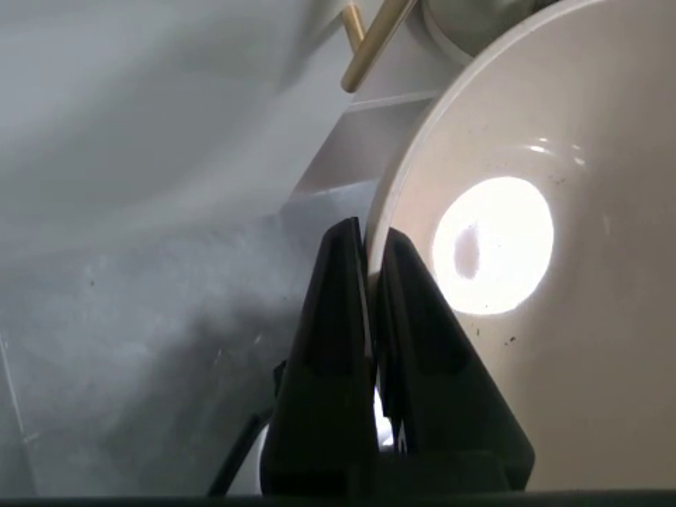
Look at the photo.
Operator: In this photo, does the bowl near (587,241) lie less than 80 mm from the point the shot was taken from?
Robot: no
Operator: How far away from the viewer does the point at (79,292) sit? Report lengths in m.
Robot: 0.667 m
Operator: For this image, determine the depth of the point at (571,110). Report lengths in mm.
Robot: 155 mm
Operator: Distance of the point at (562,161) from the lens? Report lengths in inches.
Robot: 6.6 in
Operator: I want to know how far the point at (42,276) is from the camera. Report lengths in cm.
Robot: 65.4 cm
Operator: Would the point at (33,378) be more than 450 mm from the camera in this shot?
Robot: yes
